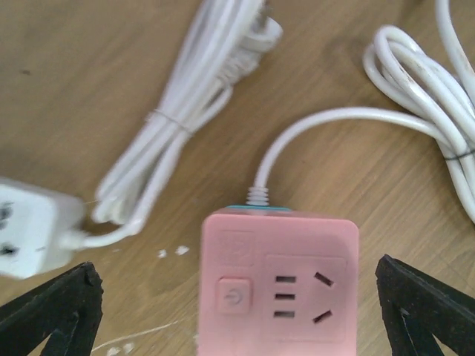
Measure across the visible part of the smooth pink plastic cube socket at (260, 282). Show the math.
Physical span ~ 5.8 cm
Endpoints: (199, 281), (356, 284)
Apparent span = sqrt((356 - 199)**2 + (284 - 281)**2) = 157 px
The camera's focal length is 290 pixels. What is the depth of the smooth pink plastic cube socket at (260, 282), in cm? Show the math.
Depth = focal length * physical span / apparent span = 290 * 5.8 / 157 = 10.7 cm
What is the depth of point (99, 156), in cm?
20.1
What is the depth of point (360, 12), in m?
0.21
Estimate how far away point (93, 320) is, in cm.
8.7
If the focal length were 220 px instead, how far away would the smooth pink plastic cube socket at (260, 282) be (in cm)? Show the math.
Depth = focal length * physical span / apparent span = 220 * 5.8 / 157 = 8.1 cm
